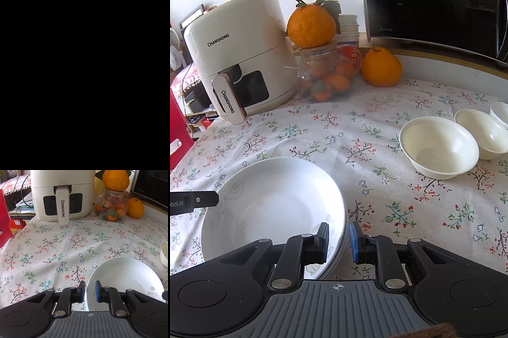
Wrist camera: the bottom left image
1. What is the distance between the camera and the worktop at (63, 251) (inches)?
11.1 in
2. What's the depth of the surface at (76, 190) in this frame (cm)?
28.5 cm
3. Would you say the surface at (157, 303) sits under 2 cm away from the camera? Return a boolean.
false
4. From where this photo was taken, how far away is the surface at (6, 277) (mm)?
214 mm
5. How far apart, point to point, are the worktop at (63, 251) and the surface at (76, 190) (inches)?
7.8 in
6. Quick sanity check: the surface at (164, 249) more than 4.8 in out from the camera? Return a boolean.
true
